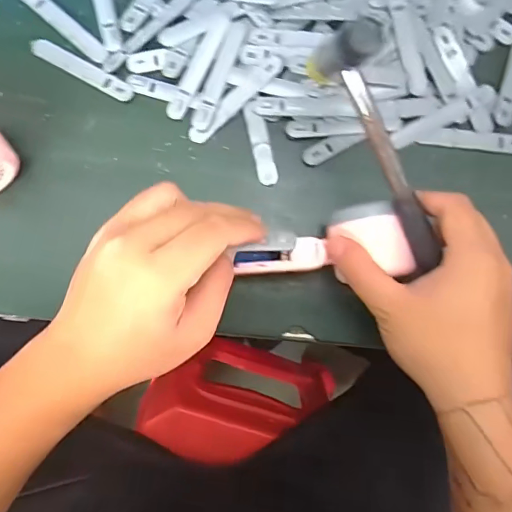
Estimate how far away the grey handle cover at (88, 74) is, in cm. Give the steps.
Opposite edges: (31, 42), (132, 97)
Actual size across the line of sight ≈ 9.6 cm
Apparent size = √((132 − 31)² + (97 − 42)²) = 115 px
Focal length ≈ 450 px
Distance = focal length × actual size / apparent size = 450 × 9.6 / 115 = 37.6 cm
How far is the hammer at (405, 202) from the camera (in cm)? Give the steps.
Opposite edges: (339, 30), (410, 281)
Actual size across the line of sight ≈ 17.0 cm
Apparent size = √((410 − 339)² + (281 − 30)²) = 261 px
Distance = focal length × actual size / apparent size = 450 × 17.0 / 261 = 29.3 cm
